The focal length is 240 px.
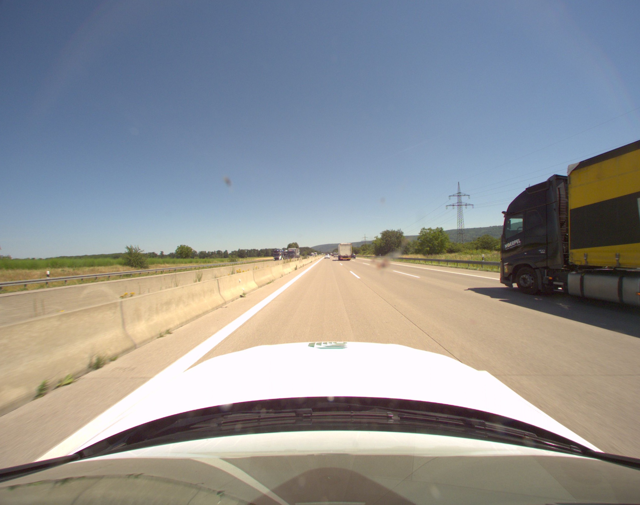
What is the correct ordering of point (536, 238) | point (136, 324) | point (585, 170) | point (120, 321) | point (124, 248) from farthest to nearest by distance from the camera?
point (124, 248), point (536, 238), point (585, 170), point (136, 324), point (120, 321)

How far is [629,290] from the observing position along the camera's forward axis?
220 inches

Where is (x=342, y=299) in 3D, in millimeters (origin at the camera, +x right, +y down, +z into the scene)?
(585, 1575, 7915)

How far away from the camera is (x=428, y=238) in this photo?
6129 cm

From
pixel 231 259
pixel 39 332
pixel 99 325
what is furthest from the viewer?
pixel 231 259

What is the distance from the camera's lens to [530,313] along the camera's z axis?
5.75 m

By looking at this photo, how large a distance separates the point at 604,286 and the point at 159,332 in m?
10.4

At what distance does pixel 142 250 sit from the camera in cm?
3861

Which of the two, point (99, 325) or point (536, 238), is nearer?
point (99, 325)

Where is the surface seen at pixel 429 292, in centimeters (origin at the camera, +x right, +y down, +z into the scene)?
(402, 156, 915)

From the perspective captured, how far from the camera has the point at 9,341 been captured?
258 centimetres

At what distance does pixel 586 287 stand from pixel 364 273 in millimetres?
12256

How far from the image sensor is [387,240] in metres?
77.5

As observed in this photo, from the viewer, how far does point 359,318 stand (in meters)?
5.56

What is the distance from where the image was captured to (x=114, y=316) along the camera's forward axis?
384 centimetres

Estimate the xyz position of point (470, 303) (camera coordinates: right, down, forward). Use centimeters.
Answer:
(426, 153, 702)

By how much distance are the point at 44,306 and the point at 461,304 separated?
9765 millimetres

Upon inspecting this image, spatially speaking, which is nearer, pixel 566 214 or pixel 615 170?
pixel 615 170

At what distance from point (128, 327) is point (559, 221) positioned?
11078mm

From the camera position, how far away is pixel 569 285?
693 cm

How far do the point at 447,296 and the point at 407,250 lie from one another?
242 feet

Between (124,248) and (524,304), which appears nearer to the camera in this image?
(524,304)

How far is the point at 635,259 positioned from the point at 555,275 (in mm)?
2129
